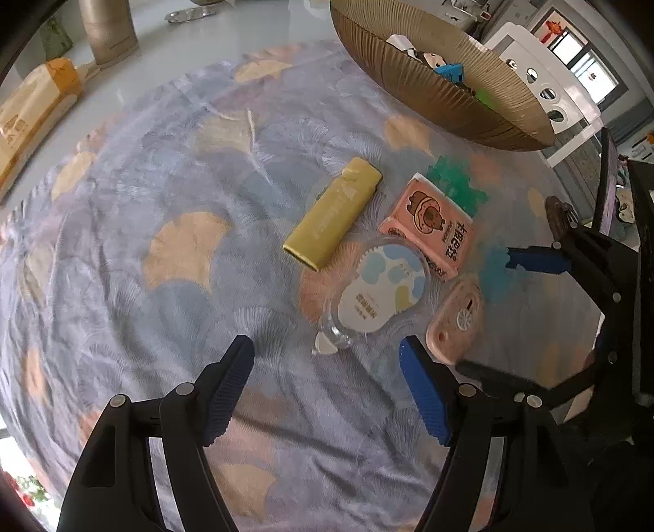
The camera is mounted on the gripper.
Q1. I'm wondering whether the yellow lighter @ x=314, y=241 is less wide than 4.2 centimetres. Answer yes or no.
A1. yes

Q2. What depth would a depth sensor at the camera report for the ribbed brown bowl @ x=400, y=78 (centimetres)? Round it. Use a full sentence.
A2. The photo places the ribbed brown bowl @ x=400, y=78 at a depth of 13 centimetres.

